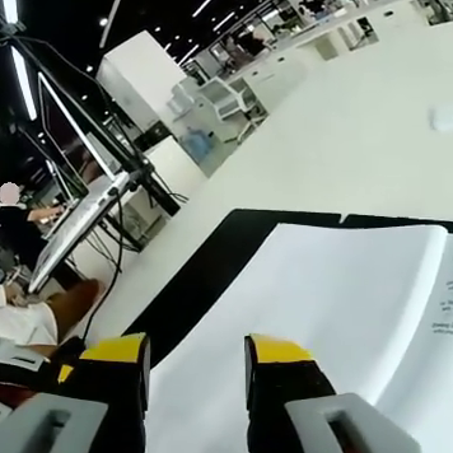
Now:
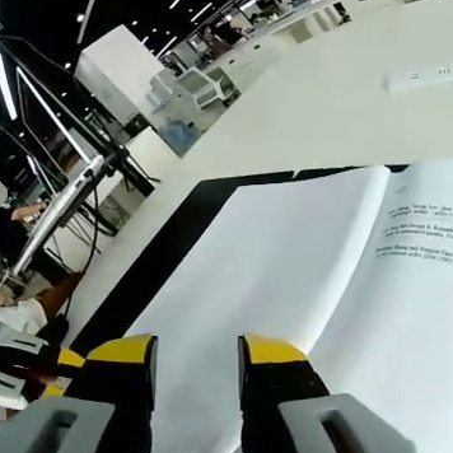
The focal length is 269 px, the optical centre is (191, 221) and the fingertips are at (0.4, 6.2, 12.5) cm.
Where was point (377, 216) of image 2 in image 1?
[434, 285]
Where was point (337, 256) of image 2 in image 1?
[394, 325]
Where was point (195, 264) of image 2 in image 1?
[232, 307]
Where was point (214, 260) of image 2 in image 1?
[254, 306]
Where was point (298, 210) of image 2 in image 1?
[348, 262]
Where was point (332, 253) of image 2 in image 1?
[387, 323]
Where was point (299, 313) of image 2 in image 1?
[350, 384]
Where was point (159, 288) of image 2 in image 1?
[191, 327]
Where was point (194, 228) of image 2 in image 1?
[229, 264]
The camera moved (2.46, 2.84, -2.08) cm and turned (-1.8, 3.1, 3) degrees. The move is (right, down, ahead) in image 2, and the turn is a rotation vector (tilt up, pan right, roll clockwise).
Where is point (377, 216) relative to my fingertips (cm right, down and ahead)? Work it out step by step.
Match in image 1: (434, 285)
Lens distortion: too large to triangulate
Depth ≈ 13.2 cm
Right of the camera ≈ 11.0 cm
Down from the camera ≈ -0.3 cm
From the fingertips = (right, down, depth) - fingertips = (11.0, -0.3, 13.2) - (0.4, 6.2, 12.5) = (10.6, -6.5, 0.7) cm
Between the fingers? no
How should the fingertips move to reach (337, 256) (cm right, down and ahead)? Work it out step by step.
Match in image 1: (394, 325)
Lens distortion: too large to triangulate
Depth ≈ 13.8 cm
Right of the camera ≈ 8.4 cm
Down from the camera ≈ 2.0 cm
From the fingertips = (right, down, depth) - fingertips = (8.4, 2.0, 13.8) - (0.4, 6.2, 12.5) = (8.0, -4.2, 1.3) cm
Between the fingers? no
